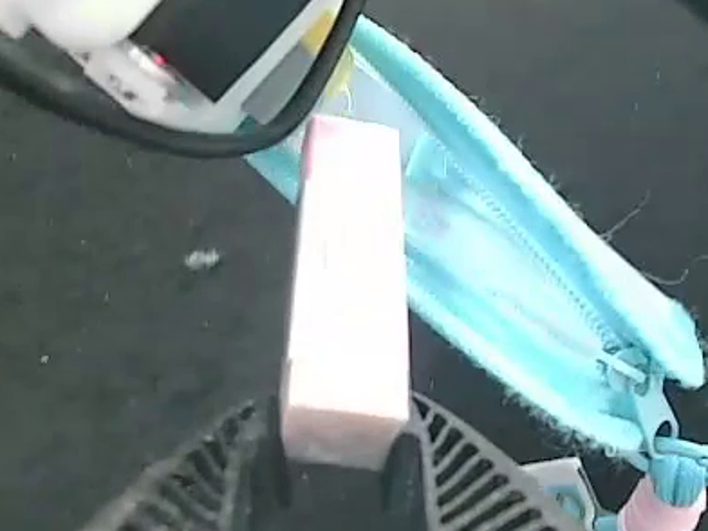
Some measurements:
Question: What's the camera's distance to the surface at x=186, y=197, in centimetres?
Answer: approximately 32.9 cm

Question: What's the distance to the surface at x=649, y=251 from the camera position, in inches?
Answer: approximately 13.9 in

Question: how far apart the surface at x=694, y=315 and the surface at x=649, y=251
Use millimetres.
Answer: approximately 34 mm

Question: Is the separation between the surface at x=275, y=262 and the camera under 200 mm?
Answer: nope

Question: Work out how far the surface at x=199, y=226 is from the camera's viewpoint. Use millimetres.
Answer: approximately 322 mm

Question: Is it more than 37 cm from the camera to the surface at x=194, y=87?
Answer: nope

